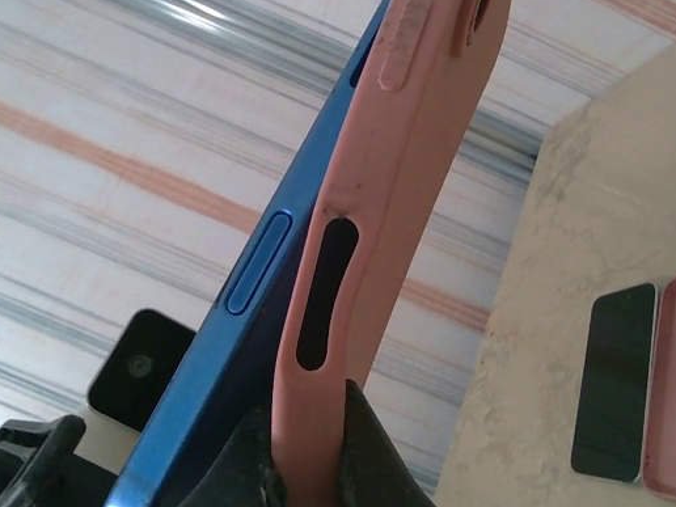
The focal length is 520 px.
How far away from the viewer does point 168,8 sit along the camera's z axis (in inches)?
28.04

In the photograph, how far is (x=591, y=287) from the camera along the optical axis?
0.493 meters

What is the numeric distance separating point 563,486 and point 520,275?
26.7 centimetres

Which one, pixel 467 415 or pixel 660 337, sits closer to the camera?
pixel 660 337

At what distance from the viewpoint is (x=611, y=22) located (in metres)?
0.527

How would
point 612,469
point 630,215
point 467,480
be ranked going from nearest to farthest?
point 612,469 → point 630,215 → point 467,480

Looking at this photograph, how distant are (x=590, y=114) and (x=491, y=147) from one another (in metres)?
0.160

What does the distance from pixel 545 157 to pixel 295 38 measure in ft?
1.254

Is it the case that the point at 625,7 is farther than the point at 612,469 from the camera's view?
Yes

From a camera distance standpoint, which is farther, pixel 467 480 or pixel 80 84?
pixel 80 84

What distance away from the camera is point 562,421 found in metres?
0.457

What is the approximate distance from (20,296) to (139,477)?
0.663 metres

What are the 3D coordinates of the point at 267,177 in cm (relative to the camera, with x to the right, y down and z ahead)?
(-9.9, -10.7, 71.5)

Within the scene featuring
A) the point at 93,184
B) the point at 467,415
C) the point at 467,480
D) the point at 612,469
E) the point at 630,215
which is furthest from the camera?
the point at 93,184

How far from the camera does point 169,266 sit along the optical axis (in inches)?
26.42

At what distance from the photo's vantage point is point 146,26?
2.360 feet

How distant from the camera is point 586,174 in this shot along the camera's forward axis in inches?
22.94

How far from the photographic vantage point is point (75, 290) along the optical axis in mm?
644

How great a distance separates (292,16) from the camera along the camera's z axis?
27.30 inches

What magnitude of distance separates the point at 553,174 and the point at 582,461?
1.217 ft

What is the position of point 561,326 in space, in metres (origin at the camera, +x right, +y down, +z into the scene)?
(0.215, 0.070, 0.514)

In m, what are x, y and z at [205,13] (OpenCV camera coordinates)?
(-0.191, -0.345, 0.715)

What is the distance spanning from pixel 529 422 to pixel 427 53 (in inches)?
19.35
